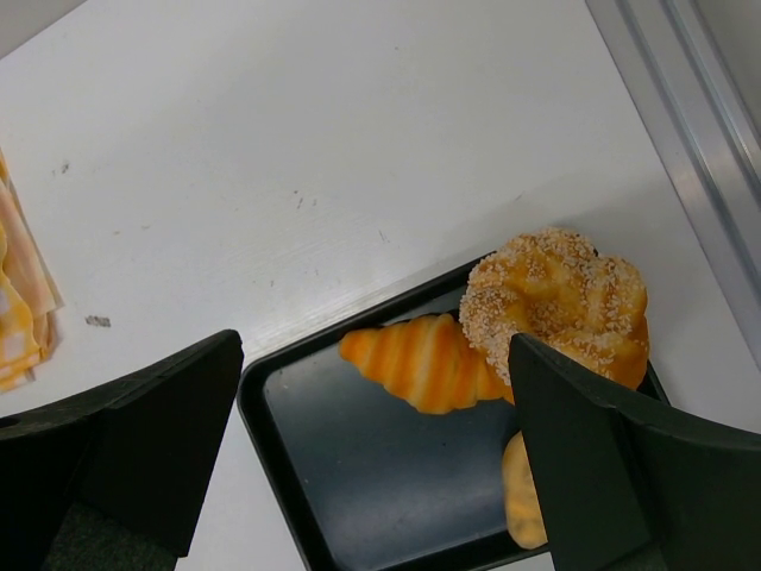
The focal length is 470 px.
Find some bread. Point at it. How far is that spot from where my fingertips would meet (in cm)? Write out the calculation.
Where the fingertips would meet: pixel (372, 342), depth ≈ 14.9 cm
Bread: pixel (421, 357), depth ≈ 36.8 cm
Forward = object depth − fingertip depth = 36.8 − 14.9 = 21.9 cm
Right of the fingertips ≈ 3.0 cm
Down from the fingertips ≈ 4.0 cm
Distance = √(forward² + right² + down²) = √(21.9² + 3.0² + 4.0²) = 22.5 cm
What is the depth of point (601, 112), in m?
0.378
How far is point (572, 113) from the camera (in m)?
0.382
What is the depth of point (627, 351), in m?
0.267
